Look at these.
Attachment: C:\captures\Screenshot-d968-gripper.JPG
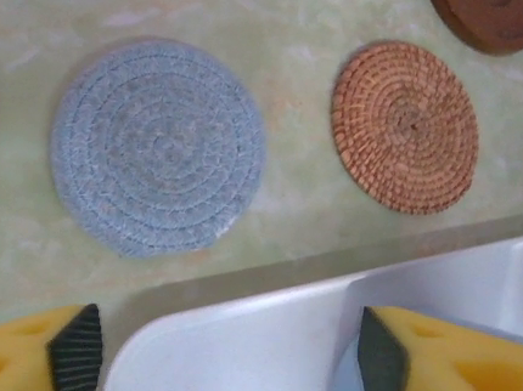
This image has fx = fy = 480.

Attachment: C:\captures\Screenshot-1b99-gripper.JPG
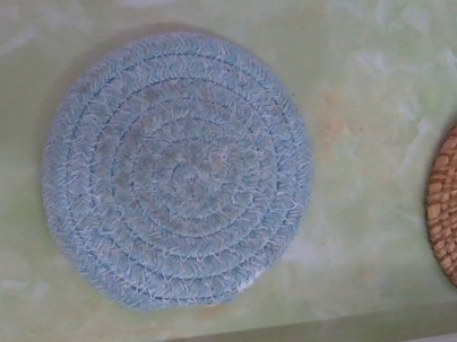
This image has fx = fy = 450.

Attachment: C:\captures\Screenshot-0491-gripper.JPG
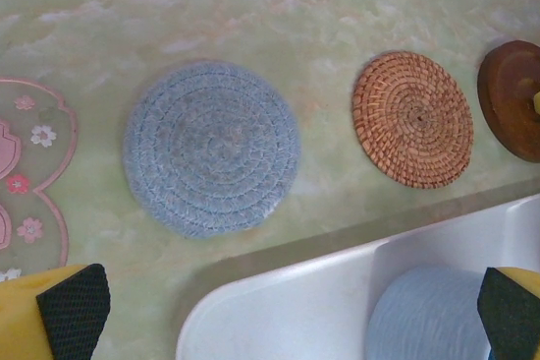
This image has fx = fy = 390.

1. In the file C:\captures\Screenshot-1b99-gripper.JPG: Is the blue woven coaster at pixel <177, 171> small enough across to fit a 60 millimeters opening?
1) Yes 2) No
2
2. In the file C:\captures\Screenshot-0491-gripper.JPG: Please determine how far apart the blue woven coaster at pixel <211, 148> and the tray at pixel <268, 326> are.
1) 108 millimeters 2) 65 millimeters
1
